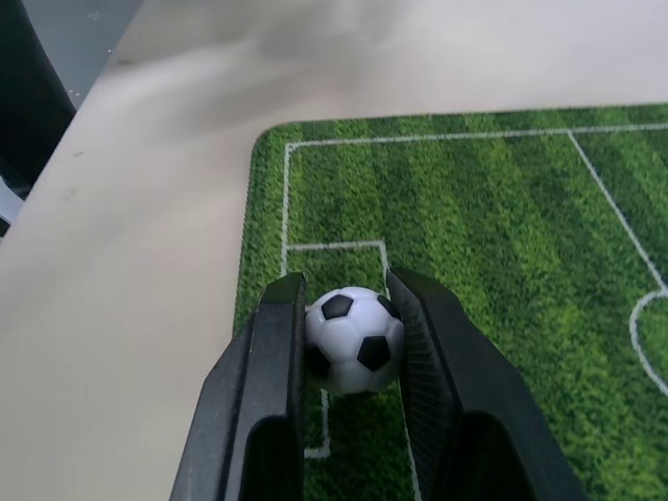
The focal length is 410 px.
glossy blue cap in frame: No
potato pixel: Potato not found
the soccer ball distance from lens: 8.1 cm
